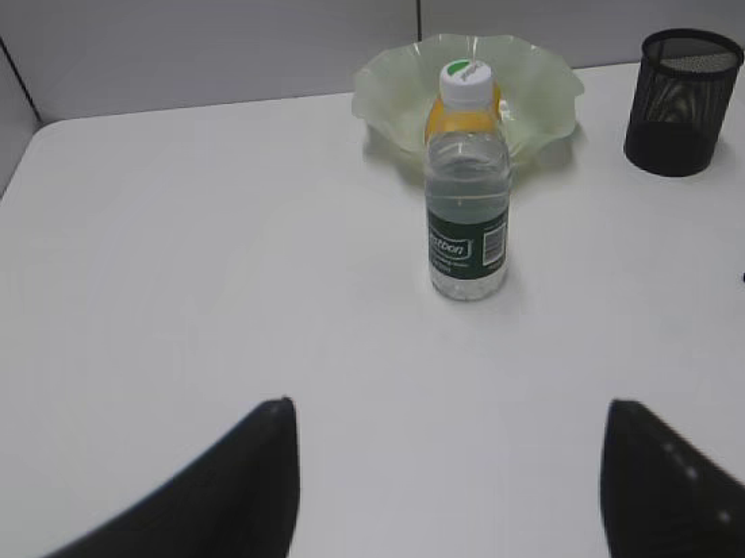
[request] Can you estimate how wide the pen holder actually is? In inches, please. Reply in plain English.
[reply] Edge to edge, the pen holder spans 3.0 inches.
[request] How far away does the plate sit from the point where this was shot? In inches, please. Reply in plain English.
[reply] The plate is at a depth of 25.9 inches.
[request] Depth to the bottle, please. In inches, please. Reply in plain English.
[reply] The bottle has a depth from the camera of 16.9 inches.
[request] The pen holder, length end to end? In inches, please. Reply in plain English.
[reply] The length of the pen holder is about 5.1 inches.
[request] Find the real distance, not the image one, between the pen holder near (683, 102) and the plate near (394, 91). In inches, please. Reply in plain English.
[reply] In the real scene, the pen holder and the plate are separated by 10.6 inches, point to point.
